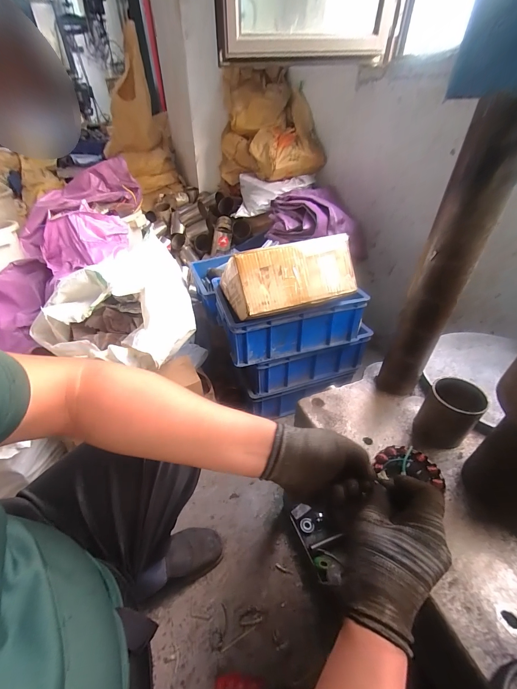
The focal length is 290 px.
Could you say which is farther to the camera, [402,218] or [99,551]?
[402,218]

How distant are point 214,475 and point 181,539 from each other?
0.652ft

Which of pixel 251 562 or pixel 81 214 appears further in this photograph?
pixel 81 214

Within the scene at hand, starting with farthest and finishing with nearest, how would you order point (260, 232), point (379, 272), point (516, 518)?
point (260, 232), point (379, 272), point (516, 518)

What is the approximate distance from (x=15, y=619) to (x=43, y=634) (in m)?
0.03

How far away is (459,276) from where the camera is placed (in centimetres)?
40.2

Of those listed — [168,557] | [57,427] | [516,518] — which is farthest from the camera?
[168,557]

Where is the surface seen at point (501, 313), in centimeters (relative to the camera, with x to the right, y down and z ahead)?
(72.3, -8.8, 92.9)

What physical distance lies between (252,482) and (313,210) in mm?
988

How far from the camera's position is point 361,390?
0.55 metres

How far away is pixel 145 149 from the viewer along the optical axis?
77.64 inches

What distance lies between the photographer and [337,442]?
0.34 metres

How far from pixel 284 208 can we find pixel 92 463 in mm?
1183

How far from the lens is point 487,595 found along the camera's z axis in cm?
31.1

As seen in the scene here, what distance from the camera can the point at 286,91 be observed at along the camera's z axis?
1.52 metres

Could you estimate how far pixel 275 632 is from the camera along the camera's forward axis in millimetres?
589

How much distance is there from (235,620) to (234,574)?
0.08m

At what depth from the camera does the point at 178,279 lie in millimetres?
1183

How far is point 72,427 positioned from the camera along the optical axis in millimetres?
308

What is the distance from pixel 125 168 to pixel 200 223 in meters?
0.45

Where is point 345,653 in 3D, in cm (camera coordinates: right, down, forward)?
(7.2, 25.8, 23.2)

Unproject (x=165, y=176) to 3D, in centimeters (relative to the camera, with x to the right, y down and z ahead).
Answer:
(-62.2, -108.8, 197.1)

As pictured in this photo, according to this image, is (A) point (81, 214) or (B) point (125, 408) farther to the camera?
(A) point (81, 214)
